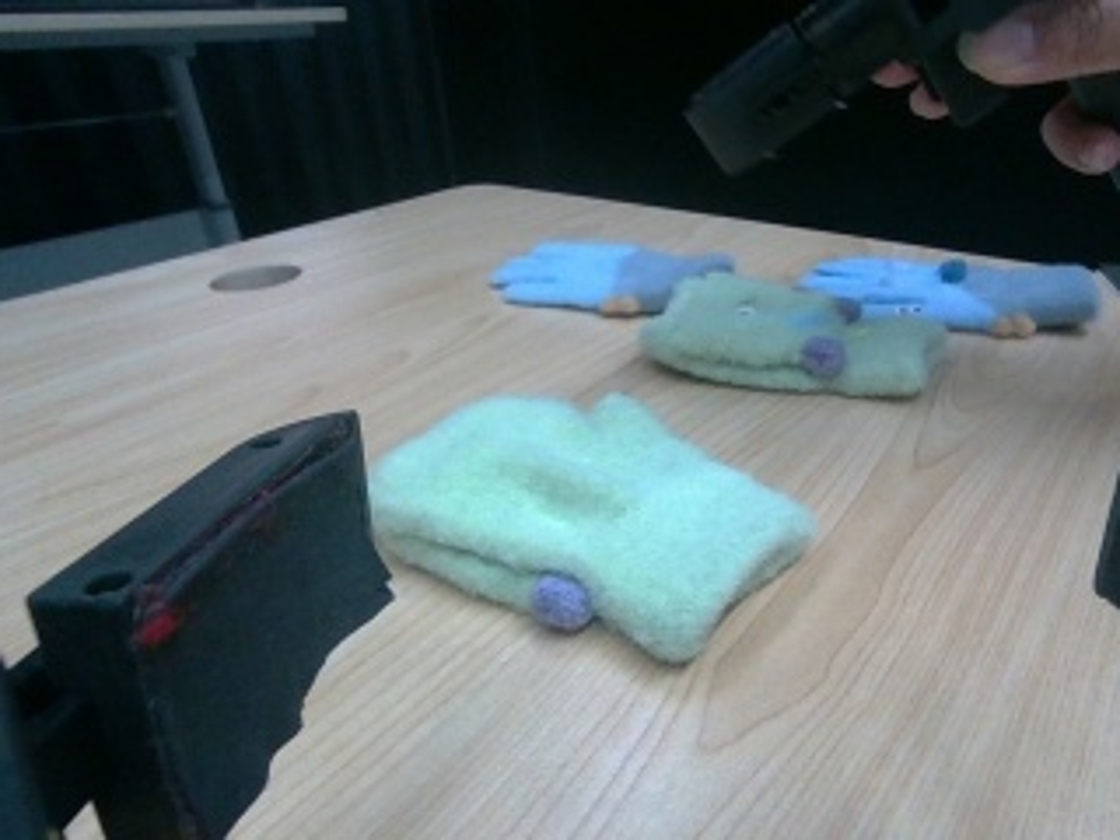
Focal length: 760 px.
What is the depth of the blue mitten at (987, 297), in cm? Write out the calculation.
Physical size ≈ 12.7 cm
Opposite edges: (809, 287), (1096, 304)
Size in pixels = √((1096 − 809)² + (304 − 287)²) = 288 px
Distance = focal length × physical size ÷ size in pixels = 760 × 12.7 ÷ 288 = 33.5 cm
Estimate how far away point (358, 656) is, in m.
0.180
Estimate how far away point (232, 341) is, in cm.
35.7
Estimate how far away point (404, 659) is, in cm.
17.9
